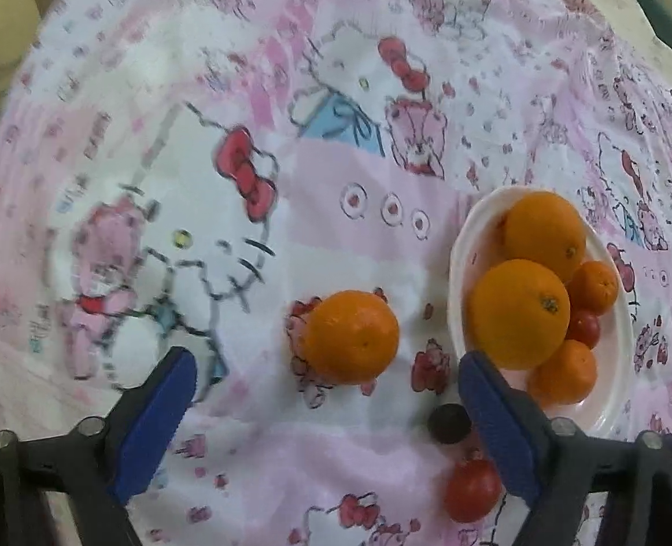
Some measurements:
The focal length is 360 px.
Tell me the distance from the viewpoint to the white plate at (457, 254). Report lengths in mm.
190 mm
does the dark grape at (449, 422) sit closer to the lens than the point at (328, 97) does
yes
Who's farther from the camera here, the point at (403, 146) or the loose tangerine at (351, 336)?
the point at (403, 146)
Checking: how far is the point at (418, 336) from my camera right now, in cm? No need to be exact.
19 cm
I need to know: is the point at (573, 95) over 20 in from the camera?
no
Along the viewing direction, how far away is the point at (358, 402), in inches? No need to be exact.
7 in
